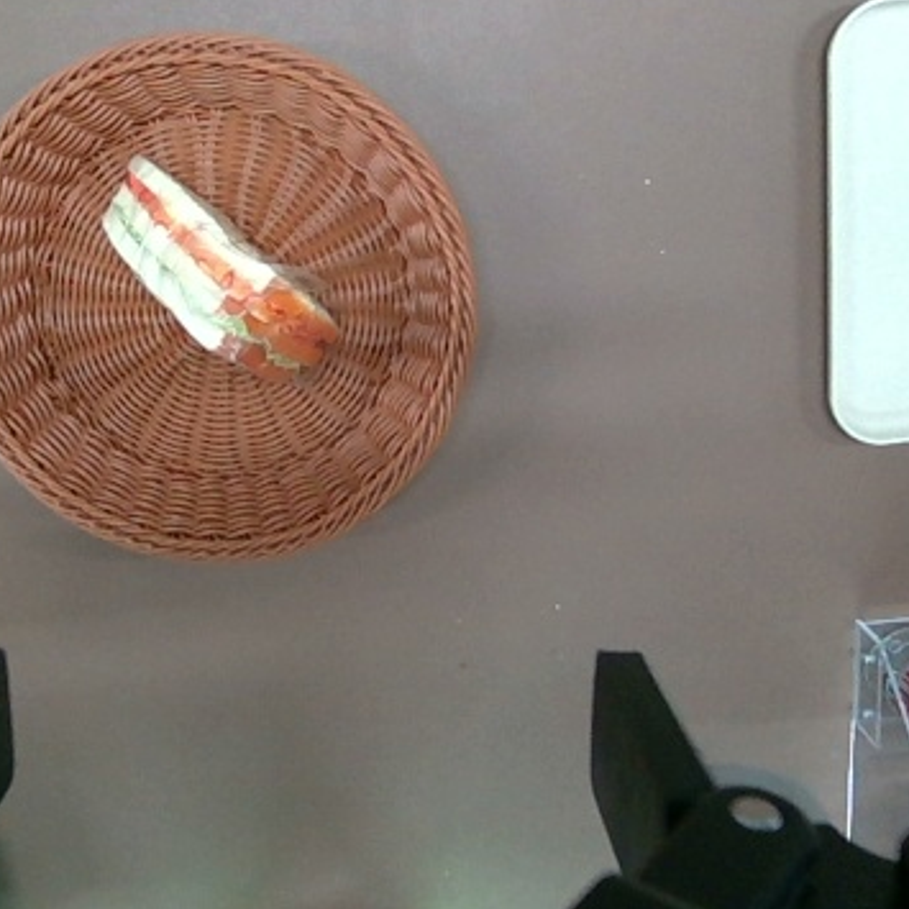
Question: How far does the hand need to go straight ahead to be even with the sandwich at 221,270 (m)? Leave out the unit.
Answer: 0.329

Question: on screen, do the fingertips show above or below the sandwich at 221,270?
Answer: below

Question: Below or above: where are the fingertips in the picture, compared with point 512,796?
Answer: above

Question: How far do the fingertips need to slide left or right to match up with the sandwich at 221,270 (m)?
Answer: left by 0.064

